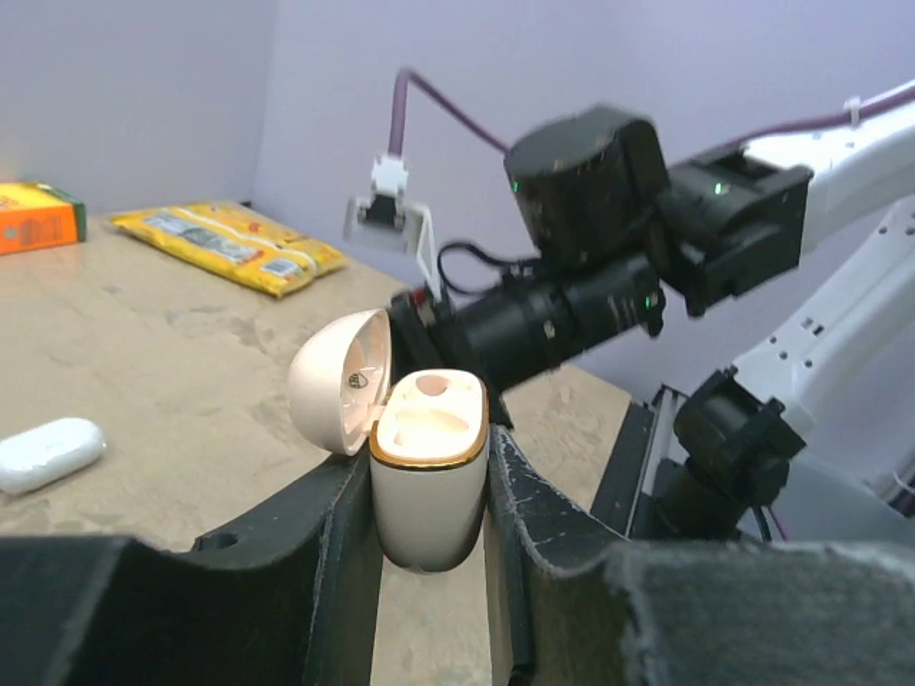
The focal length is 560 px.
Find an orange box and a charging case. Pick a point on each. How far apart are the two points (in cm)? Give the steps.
Orange box: at (39, 217), depth ≈ 58.0 cm
Charging case: at (423, 428), depth ≈ 11.1 cm
Difference in the image plane ≈ 46.7 cm
Depth difference = 58.0 - 11.1 = 46.9 cm
Straight-line distance = √(difference in the image plane² + depth difference²) = √(46.7² + 46.9²) = 66.2 cm
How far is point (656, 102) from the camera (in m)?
0.662
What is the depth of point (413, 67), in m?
0.769
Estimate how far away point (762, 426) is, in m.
0.414
